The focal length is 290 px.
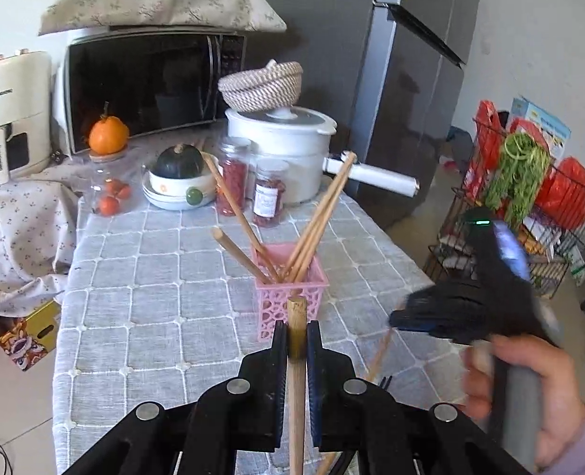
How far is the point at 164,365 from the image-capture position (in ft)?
0.957

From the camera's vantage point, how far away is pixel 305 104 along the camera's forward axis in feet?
2.638

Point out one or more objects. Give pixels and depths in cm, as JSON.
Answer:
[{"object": "wooden chopstick", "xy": [297, 423], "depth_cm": 12.2}, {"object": "desk", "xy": [148, 309], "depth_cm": 35.3}]

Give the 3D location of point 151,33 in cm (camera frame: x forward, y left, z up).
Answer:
(45.7, 30.2, 44.4)

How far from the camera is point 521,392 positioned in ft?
0.373

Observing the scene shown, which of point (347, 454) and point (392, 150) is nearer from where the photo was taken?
point (347, 454)

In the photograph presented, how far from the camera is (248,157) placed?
0.521 m

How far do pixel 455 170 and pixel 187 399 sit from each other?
2.751 metres

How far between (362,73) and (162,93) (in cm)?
48.6

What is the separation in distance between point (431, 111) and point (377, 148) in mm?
422

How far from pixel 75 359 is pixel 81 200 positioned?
39.9 centimetres

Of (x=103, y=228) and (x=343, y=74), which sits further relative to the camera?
(x=343, y=74)

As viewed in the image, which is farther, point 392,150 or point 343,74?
point 392,150

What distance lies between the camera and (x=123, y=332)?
1.036 ft

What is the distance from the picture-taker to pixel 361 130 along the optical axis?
0.713 meters

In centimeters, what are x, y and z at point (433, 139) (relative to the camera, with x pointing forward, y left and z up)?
(110.9, -60.4, 43.4)

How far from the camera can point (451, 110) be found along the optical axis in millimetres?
1119

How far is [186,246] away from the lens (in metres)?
0.473
